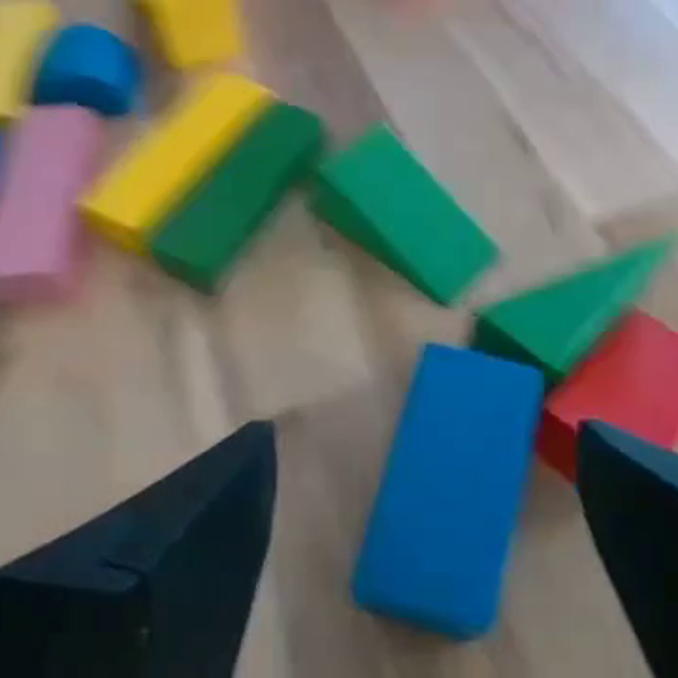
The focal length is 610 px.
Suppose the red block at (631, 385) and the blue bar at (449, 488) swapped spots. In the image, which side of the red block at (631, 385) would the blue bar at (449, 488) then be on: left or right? right
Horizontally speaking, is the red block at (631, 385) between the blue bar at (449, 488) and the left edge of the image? no
